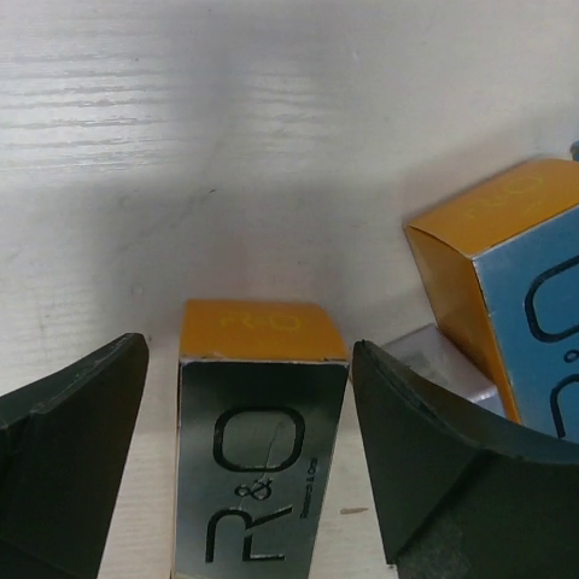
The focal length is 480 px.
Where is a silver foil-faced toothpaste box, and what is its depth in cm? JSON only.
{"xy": [262, 373], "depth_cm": 12.5}
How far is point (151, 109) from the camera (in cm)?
13.5
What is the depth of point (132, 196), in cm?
14.4
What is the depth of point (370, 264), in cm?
16.2
